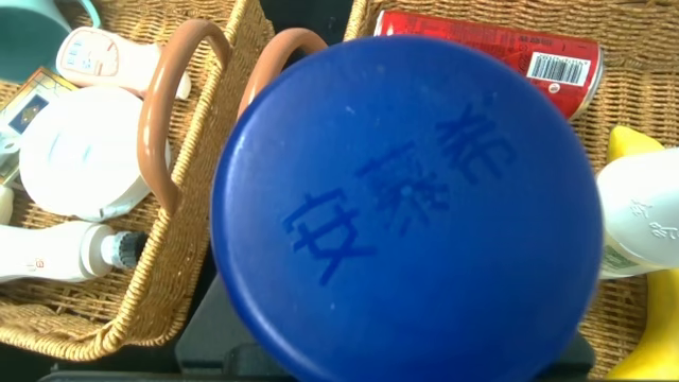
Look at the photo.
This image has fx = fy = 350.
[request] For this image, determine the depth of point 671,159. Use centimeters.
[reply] It's about 13.1 cm away.
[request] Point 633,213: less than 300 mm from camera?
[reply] yes
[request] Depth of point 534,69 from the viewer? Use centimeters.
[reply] I'd say 22.0 cm.
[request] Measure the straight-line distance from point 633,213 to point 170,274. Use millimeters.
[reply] It comes to 252 mm.
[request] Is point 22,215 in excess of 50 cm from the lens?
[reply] no
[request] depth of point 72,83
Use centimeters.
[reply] Point 72,83 sits about 31.8 cm away.
